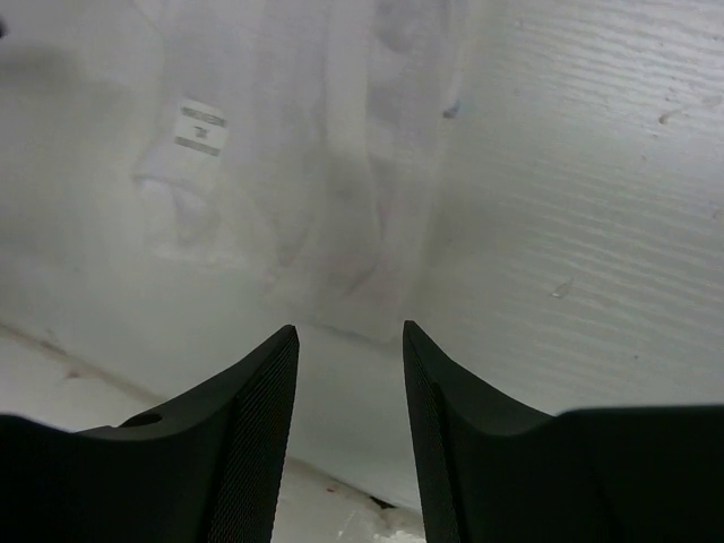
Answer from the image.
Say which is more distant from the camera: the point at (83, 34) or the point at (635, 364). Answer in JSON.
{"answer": "point at (83, 34)"}
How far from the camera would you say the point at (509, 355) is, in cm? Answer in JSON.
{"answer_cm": 16.3}
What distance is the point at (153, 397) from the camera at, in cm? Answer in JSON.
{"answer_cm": 22.5}
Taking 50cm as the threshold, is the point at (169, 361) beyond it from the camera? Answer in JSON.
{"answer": false}
